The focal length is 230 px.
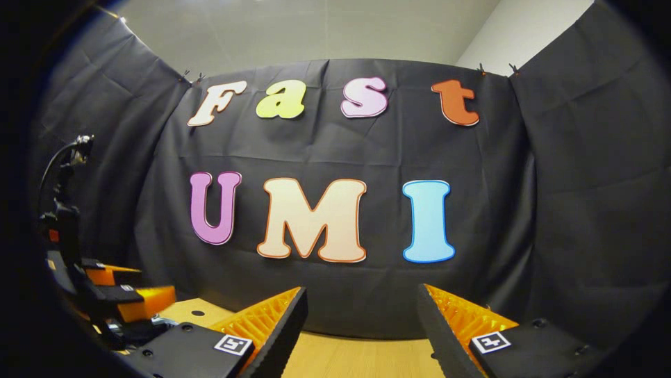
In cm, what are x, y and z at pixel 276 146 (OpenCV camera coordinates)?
(-23.2, -18.1, 82.4)

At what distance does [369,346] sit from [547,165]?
40.17 inches

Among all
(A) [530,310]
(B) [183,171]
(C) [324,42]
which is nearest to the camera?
(A) [530,310]

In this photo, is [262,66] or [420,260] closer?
[420,260]

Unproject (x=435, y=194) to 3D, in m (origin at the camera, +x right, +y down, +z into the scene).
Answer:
(0.333, 0.023, 0.692)

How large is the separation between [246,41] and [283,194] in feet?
7.34

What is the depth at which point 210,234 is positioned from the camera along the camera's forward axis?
2.442 feet

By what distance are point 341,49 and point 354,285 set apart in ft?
7.76

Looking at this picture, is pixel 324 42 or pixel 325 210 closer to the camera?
pixel 325 210

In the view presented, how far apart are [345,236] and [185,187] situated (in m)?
0.74

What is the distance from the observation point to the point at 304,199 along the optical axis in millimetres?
747

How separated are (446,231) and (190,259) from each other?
100.0 centimetres

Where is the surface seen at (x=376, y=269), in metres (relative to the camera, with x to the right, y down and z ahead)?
(0.122, 0.288, 0.651)

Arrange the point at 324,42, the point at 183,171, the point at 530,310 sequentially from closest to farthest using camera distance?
the point at 530,310 → the point at 183,171 → the point at 324,42

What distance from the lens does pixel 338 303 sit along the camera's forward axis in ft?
2.09

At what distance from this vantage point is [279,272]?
69.3 centimetres

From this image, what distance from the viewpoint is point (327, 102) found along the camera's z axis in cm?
86.2

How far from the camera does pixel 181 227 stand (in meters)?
0.79

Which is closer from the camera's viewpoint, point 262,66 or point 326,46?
point 262,66

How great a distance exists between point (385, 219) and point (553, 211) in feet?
2.18

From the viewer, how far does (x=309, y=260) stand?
68.9 centimetres

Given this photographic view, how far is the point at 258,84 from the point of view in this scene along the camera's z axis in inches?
37.99

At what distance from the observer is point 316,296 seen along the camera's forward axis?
0.65 m
